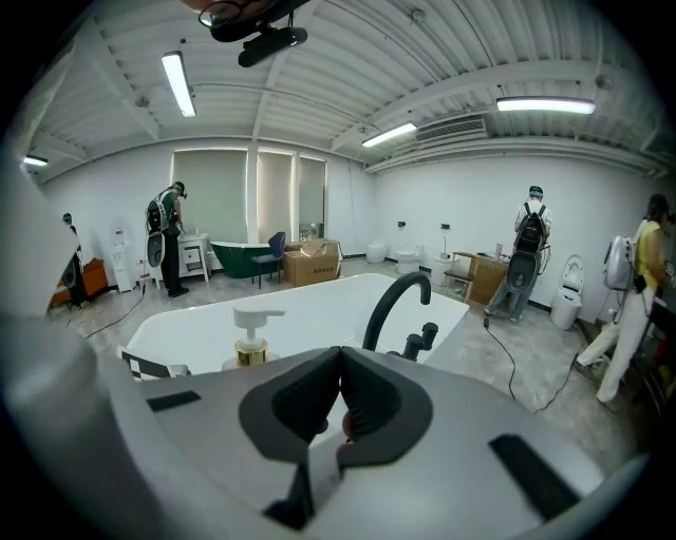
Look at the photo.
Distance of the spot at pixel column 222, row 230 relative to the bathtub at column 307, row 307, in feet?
The bathtub at column 307, row 307 and the spot at pixel column 222, row 230 sit about 10.9 ft from each other.
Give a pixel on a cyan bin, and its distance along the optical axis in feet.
No cyan bin in view, so I can't say.
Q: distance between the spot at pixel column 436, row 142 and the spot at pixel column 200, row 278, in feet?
The Euclidean distance from the spot at pixel column 436, row 142 to the spot at pixel column 200, row 278 measures 17.6 ft.
